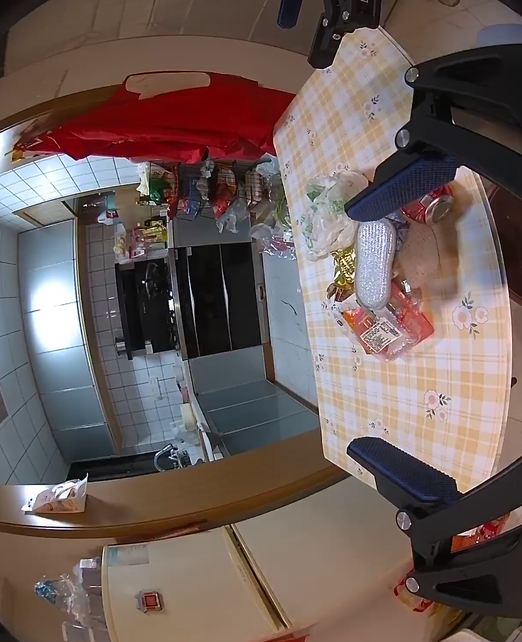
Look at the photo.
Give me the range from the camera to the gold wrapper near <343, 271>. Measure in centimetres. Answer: 50.2 centimeters
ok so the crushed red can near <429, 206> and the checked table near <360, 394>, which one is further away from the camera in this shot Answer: The checked table
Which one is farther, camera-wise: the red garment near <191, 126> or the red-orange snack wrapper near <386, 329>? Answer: The red garment
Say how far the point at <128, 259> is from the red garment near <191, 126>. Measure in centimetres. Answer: 193.7 centimeters
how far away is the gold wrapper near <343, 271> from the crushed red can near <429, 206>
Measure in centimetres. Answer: 22.0 centimeters
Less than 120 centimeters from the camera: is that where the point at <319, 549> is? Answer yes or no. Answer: Yes
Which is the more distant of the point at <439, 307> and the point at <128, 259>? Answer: The point at <128, 259>
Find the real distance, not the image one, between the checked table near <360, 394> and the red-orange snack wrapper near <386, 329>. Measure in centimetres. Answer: 25.2 centimeters
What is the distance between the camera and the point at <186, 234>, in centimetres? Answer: 198.5 centimeters
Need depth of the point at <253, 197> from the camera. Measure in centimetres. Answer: 160.8 centimeters
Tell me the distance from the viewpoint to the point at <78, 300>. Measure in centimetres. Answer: 192.6 centimeters
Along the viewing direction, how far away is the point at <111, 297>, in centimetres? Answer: 231.1 centimeters
